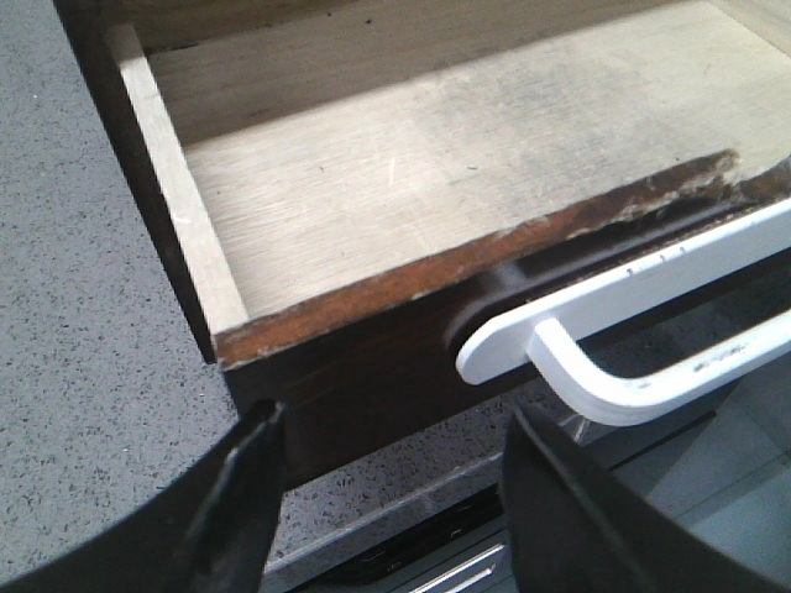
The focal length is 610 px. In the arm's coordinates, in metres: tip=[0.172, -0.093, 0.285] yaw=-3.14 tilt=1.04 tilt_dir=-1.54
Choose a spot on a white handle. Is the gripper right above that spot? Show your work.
White handle: at (606, 398)
Spot straight below the gripper: (395, 550)
Offset right in the image: about 0.050 m
Offset up in the image: about 0.022 m
Image right, in the arm's axes = (cos(yaw), sin(yaw)) = (cos(-3.14), sin(-3.14)) = (-1.000, -0.002)
Image up, in the arm's axes = (-sin(yaw), cos(yaw)) = (0.002, -1.000)
Move = offset right * image right + offset up * image up = 0.050 * (-1.000, -0.002) + 0.022 * (0.002, -1.000) = (-0.050, -0.022) m
Goal = tip + move = (0.172, -0.093) + (-0.050, -0.022) = (0.122, -0.115) m
Length of the move = sqrt((-0.050)^2 + (-0.022)^2) = 0.055 m
Lined up (within 0.02 m)? 0.055 >= 0.02, so no
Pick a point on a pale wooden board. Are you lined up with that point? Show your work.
Pale wooden board: at (336, 178)
Spot straight below the gripper: (395, 550)
Offset right in the image: about -0.028 m
Offset up in the image: about 0.149 m
Image right, in the arm's axes = (cos(yaw), sin(yaw)) = (cos(-3.14), sin(-3.14)) = (-1.000, -0.002)
Image up, in the arm's axes = (-sin(yaw), cos(yaw)) = (0.002, -1.000)
Move = offset right * image right + offset up * image up = -0.028 * (-1.000, -0.002) + 0.149 * (0.002, -1.000) = (0.028, -0.149) m
Goal = tip + move = (0.172, -0.093) + (0.028, -0.149) = (0.200, -0.242) m
Length of the move = sqrt(0.028^2 + (-0.149)^2) = 0.152 m
Lined up (within 0.02 m)? 0.152 >= 0.02, so no
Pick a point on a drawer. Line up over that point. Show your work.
Drawer: at (361, 176)
Spot straight below the gripper: (395, 550)
Offset right in the image: about -0.017 m
Offset up in the image: about 0.151 m
Image right, in the arm's axes = (cos(yaw), sin(yaw)) = (cos(-3.14), sin(-3.14)) = (-1.000, -0.002)
Image up, in the arm's axes = (-sin(yaw), cos(yaw)) = (0.002, -1.000)
Move = offset right * image right + offset up * image up = -0.017 * (-1.000, -0.002) + 0.151 * (0.002, -1.000) = (0.017, -0.151) m
Goal = tip + move = (0.172, -0.093) + (0.017, -0.151) = (0.189, -0.244) m
Length of the move = sqrt(0.017^2 + (-0.151)^2) = 0.152 m
Lined up already (within 0.02 m)? 0.152 >= 0.02, so no
